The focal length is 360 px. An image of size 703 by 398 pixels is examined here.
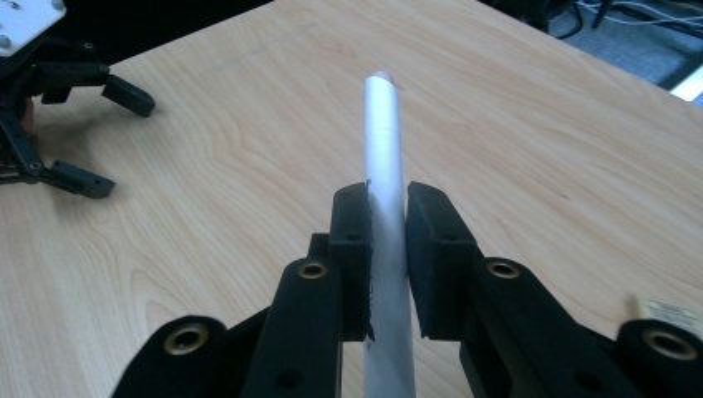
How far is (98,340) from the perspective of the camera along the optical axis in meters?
0.221

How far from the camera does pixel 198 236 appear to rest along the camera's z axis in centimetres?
26.3

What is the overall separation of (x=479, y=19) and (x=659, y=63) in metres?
1.373

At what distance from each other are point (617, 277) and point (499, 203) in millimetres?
90

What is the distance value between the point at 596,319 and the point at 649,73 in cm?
151.8

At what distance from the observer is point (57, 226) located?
269mm

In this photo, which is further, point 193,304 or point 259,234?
point 259,234

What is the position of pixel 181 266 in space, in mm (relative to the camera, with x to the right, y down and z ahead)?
(-118, 47, 250)

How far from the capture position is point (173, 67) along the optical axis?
0.381 metres

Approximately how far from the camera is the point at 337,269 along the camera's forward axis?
2.77 inches

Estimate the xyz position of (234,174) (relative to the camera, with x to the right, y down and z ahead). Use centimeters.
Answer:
(-9.5, -1.9, 29.6)

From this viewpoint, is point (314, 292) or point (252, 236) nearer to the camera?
point (314, 292)

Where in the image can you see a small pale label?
(673, 314)

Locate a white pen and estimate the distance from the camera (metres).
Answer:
(383, 148), 0.101 metres

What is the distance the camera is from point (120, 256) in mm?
254

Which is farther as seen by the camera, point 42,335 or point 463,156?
point 463,156

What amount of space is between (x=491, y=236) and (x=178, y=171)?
25.3 centimetres

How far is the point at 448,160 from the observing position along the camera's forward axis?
30.3 cm

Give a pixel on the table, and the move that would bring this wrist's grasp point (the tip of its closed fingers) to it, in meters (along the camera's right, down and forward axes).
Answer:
[513,108], offset (0.144, -0.091, 0.226)

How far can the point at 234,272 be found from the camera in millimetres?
246
